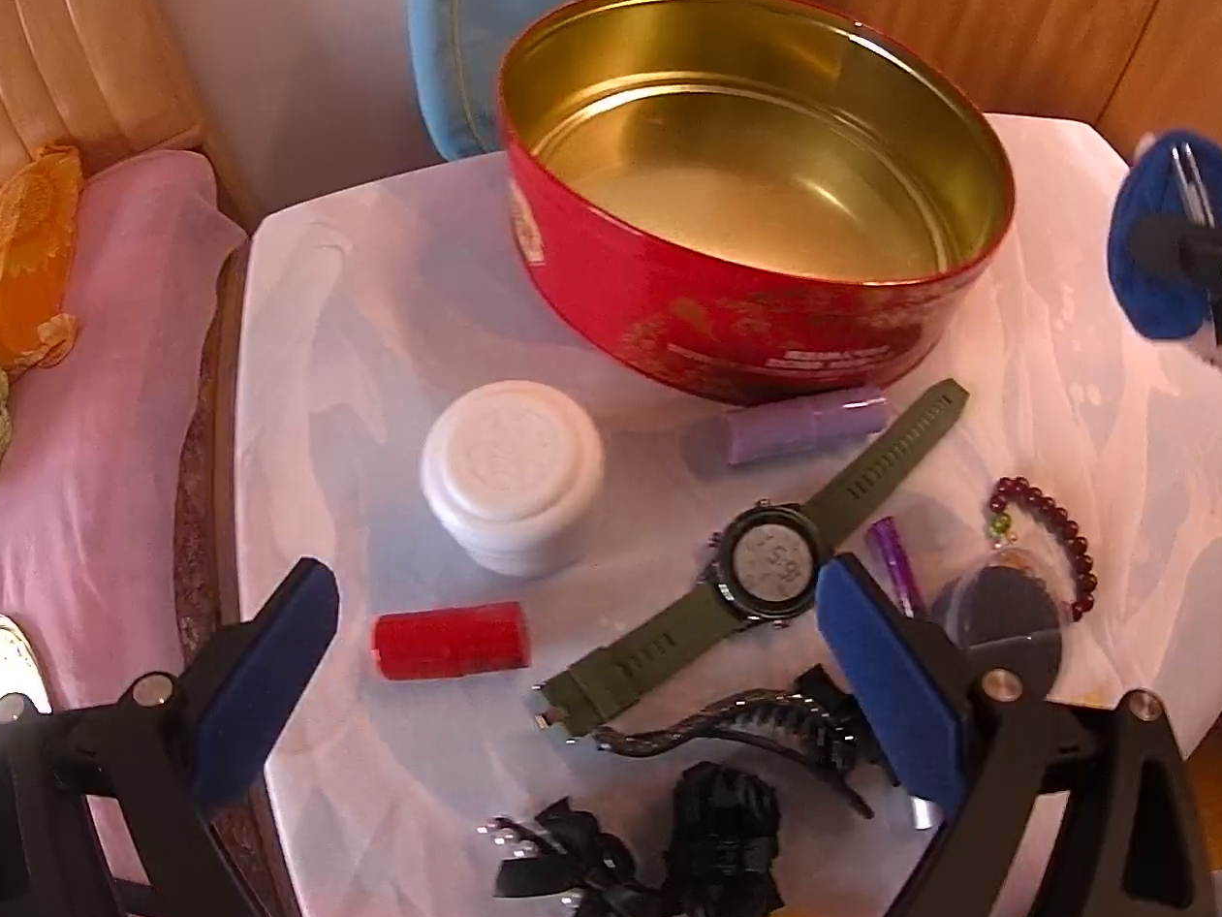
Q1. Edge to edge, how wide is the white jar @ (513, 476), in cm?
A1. 5.8 centimetres.

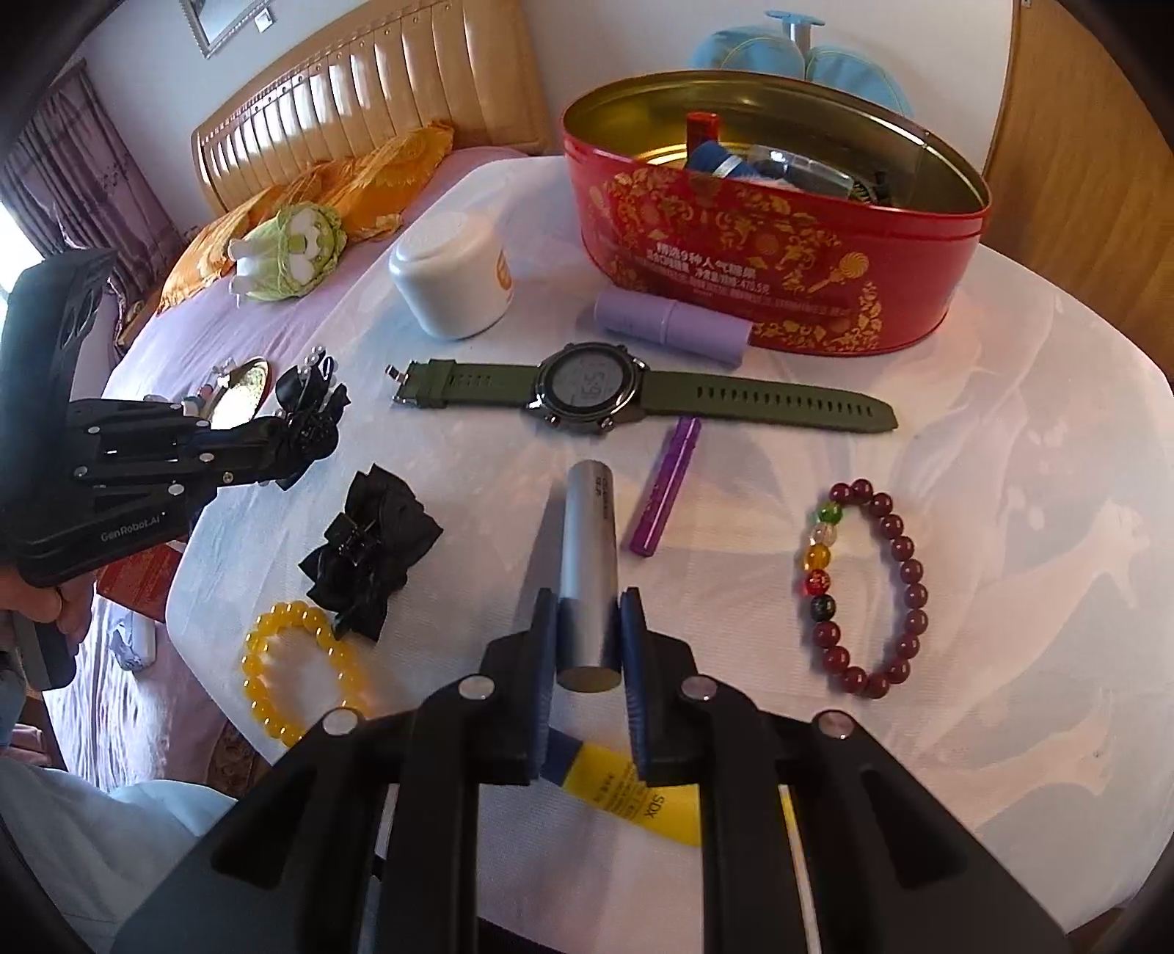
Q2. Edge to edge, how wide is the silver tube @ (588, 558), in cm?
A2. 1.8 centimetres.

